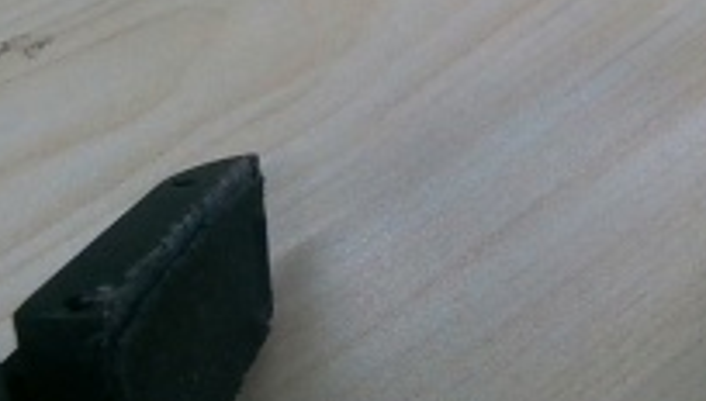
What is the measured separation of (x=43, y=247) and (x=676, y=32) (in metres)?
0.107

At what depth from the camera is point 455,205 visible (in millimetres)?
115

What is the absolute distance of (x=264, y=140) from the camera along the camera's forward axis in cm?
12.5

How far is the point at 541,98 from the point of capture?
4.71 inches

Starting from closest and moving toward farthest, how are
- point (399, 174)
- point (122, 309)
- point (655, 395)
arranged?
point (122, 309), point (655, 395), point (399, 174)

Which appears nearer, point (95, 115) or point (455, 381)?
point (455, 381)

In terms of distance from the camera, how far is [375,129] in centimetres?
12.2

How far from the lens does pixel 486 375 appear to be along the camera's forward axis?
10.4cm

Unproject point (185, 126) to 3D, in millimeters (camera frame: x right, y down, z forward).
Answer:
(-26, -12, 128)

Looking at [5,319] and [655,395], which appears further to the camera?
[5,319]

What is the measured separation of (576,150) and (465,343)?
3.5 centimetres

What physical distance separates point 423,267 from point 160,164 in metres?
0.046

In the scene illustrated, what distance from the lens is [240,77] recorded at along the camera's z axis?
131mm

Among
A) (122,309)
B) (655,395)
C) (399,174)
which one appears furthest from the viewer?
(399,174)

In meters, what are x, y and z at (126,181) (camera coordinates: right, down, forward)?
(-0.034, -0.003, 0.126)

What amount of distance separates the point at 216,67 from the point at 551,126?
0.188ft

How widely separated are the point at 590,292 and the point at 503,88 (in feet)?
0.121

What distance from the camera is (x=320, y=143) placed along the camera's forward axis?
12.3cm

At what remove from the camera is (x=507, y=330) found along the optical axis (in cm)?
10.6

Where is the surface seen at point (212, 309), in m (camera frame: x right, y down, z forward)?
(-0.014, 0.011, 0.081)

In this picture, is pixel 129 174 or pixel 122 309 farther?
pixel 129 174

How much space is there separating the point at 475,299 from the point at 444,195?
0.017 meters

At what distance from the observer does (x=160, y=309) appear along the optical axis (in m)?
0.070
